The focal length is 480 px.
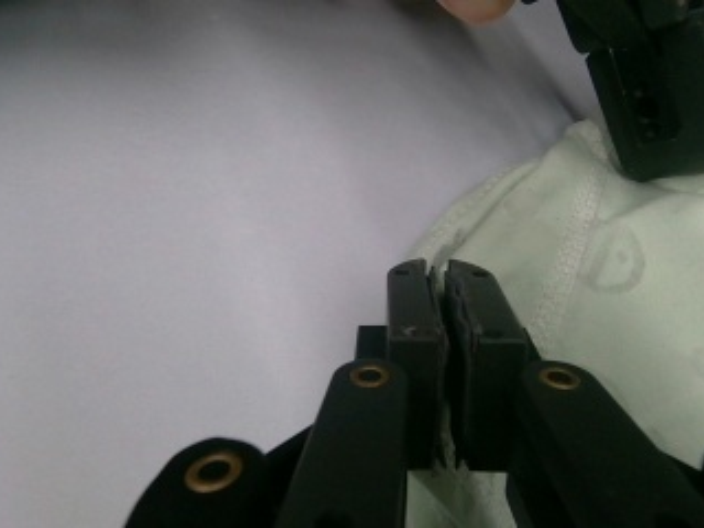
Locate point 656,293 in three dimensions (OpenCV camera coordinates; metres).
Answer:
(0.059, 0.006, 0.088)

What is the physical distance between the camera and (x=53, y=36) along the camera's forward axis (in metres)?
0.163

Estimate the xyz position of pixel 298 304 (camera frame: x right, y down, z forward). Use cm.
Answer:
(-1.3, 1.0, 11.9)

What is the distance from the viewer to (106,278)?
12.6 centimetres

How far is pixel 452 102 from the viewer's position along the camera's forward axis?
0.141 metres

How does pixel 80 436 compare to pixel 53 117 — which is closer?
pixel 80 436

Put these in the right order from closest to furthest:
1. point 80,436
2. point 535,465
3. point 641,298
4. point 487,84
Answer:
point 535,465 → point 641,298 → point 80,436 → point 487,84

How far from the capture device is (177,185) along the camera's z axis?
0.135 m

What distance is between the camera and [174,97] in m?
0.149

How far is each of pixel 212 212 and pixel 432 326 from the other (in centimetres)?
7.9

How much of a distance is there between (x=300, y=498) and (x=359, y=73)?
129mm

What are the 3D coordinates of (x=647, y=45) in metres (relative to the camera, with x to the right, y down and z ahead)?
(0.059, -0.044, 0.090)

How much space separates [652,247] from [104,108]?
152mm

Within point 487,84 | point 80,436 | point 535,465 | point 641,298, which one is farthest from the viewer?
point 487,84

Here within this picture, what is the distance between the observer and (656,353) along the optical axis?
3.31 inches

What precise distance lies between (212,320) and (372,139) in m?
0.066

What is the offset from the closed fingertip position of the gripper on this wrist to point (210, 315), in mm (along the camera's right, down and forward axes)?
(-52, 6, 8)

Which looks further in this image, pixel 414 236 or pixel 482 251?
pixel 414 236

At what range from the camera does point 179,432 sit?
0.357 feet

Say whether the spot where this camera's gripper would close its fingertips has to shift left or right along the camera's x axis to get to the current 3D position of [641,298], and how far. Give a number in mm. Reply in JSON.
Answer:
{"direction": "right", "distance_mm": 39}

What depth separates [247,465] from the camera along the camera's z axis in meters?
0.057

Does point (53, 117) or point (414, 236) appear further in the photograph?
point (53, 117)

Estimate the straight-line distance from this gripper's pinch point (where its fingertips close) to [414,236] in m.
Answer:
0.015

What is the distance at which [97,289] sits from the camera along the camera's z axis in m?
0.125

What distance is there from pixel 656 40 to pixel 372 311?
0.081 metres

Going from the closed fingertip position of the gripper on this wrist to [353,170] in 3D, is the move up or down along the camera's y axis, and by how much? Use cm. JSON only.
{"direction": "up", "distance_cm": 3.2}

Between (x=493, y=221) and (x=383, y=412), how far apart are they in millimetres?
54
